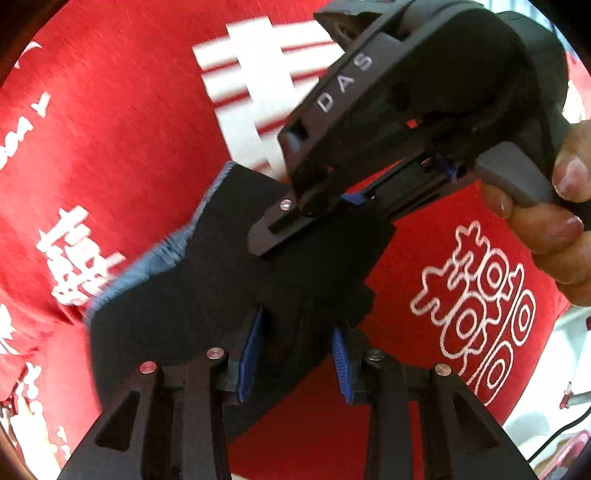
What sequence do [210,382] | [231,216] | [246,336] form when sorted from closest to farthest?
[210,382] < [246,336] < [231,216]

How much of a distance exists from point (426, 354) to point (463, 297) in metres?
0.076

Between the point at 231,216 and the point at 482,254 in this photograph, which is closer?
the point at 231,216

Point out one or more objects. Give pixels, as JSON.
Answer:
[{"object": "dark pants", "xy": [207, 302]}, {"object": "red cloth", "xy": [110, 129]}]

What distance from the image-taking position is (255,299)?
0.134 metres

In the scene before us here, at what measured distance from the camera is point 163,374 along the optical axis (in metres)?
0.066

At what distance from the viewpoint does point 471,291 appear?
0.201 metres

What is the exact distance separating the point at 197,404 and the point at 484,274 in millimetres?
294

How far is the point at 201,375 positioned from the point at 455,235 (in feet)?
0.922

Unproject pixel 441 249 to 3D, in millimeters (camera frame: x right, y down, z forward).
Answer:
(164, -4, 223)

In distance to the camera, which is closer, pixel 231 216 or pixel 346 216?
pixel 346 216

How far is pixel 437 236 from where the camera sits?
229mm

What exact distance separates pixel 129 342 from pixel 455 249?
0.350 metres

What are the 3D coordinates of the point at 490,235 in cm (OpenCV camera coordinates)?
(25.0, -2.3, 21.7)

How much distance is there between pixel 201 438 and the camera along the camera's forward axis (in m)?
0.041

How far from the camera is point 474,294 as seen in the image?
0.199 metres

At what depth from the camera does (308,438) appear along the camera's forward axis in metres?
0.171

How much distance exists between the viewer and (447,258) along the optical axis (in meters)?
0.218
